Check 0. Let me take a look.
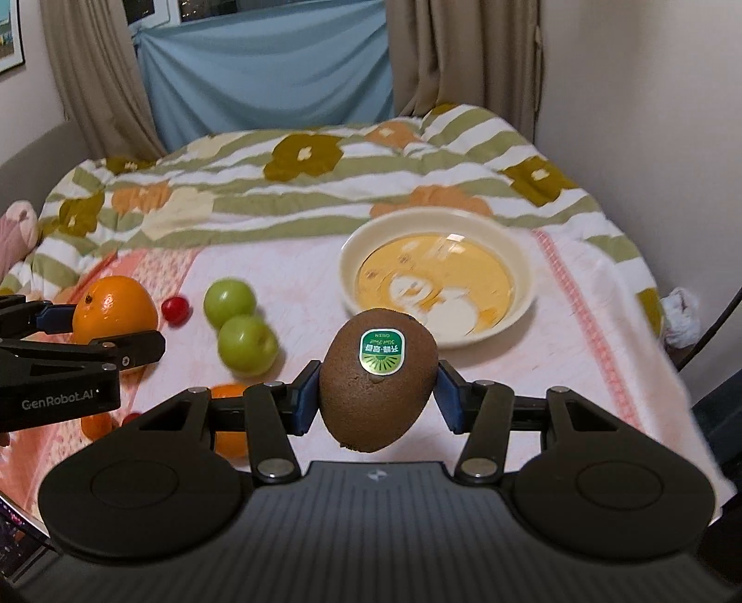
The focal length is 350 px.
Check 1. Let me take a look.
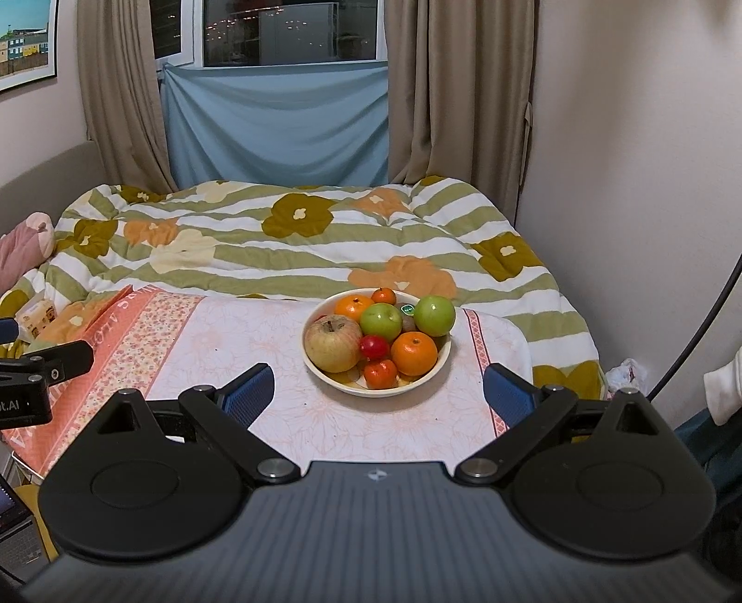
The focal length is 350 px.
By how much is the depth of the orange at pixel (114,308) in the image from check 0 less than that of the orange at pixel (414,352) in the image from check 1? 26.2 centimeters
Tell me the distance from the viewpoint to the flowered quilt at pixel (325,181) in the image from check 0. 89.8 centimeters
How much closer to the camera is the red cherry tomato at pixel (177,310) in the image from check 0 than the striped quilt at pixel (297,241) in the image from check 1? 72.8 centimeters
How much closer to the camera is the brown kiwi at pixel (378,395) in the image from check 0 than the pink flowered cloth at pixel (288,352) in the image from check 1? 35.1 centimeters
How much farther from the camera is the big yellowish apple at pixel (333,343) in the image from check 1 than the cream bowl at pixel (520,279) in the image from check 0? 6.2 centimeters
